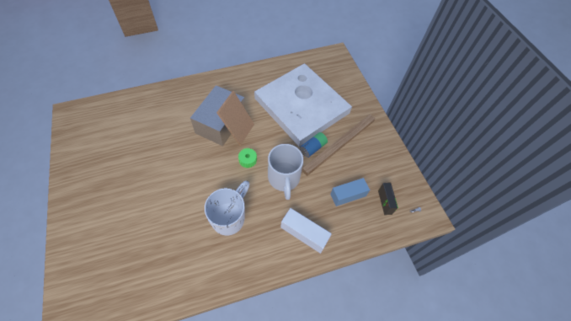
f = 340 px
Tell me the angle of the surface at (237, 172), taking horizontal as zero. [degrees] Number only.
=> 0
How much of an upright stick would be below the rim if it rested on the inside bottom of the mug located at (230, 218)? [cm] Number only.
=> 7.0
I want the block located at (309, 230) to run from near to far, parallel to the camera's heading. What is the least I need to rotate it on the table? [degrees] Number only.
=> 63
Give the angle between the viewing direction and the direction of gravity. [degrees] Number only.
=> 29
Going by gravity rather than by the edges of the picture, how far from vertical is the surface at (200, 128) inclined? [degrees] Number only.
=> 0
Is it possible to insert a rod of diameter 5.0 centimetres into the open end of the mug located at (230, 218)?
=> Yep
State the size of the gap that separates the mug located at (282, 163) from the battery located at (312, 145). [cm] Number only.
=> 3.5
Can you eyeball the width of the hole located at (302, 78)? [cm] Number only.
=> 2.5
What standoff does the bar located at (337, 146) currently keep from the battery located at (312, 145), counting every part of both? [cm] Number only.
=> 1.0
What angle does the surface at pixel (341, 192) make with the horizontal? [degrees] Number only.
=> 1
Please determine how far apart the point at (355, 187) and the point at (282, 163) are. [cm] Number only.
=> 17.5
